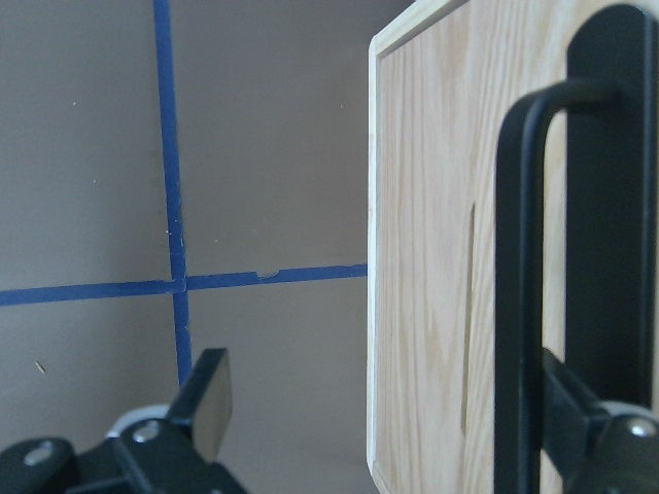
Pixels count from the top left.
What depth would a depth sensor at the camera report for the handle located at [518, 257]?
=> That's 127 mm.
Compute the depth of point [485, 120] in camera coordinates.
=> Close to 213 mm.
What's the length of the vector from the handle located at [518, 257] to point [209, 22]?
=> About 270 mm, straight-line.
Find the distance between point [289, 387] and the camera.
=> Roughly 362 mm.
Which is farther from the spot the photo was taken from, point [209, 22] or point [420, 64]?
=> Point [209, 22] is the more distant one.
